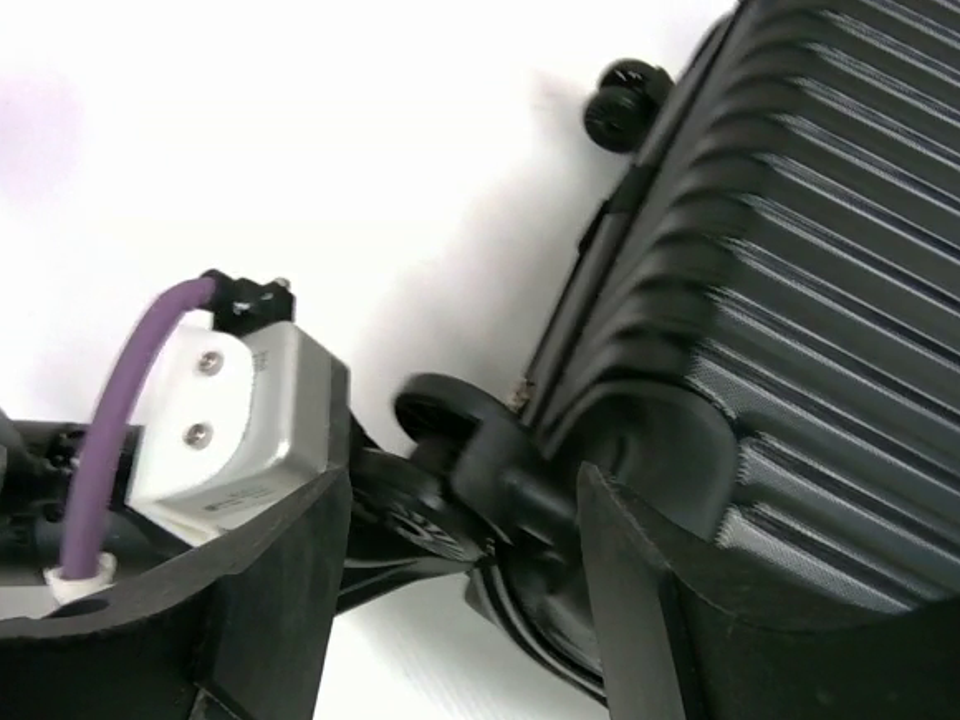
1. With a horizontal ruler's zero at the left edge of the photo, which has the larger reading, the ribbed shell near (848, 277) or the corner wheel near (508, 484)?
the ribbed shell
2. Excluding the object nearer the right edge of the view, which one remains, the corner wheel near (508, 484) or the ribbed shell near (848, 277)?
the corner wheel
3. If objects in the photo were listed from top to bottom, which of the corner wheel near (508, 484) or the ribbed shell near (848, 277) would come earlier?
the ribbed shell
